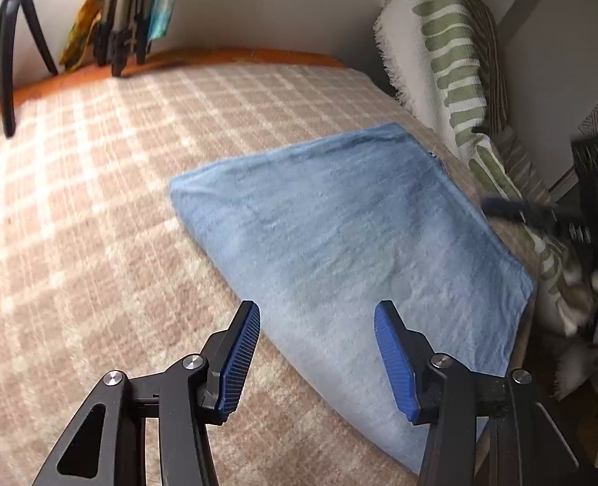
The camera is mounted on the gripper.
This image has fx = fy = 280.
Depth of the green-and-white patterned throw at [451, 48] from the viewer in centimetres? Reply in plain English. Answer: The camera is 42cm from the green-and-white patterned throw at [451, 48].
What's the distance from my viewpoint to the surface at [202, 4] in centimetres? Reply in plain English. Answer: Close to 30cm.
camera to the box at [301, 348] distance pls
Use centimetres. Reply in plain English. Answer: I can't see the box here.
